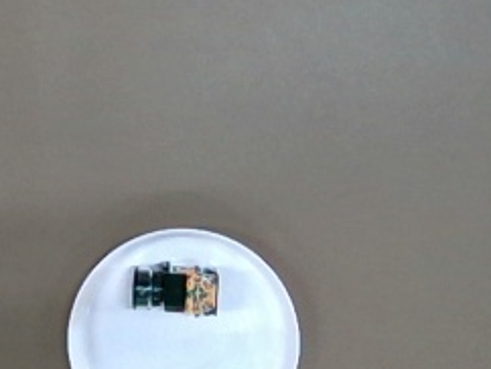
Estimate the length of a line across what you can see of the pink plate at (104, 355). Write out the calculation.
Actual span ≈ 18.6 cm
Opposite edges: (67, 342), (299, 342)
Span in the image = 299 − 67 = 232 px
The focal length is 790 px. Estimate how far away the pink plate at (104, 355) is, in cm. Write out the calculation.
Depth = focal length × actual span ÷ span in the image = 790 × 18.6 ÷ 232 = 63.3 cm
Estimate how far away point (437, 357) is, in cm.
63.1
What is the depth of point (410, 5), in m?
0.614
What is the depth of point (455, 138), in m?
0.620
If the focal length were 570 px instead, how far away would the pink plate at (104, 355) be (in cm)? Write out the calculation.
Depth = focal length × actual span ÷ span in the image = 570 × 18.6 ÷ 232 = 45.7 cm
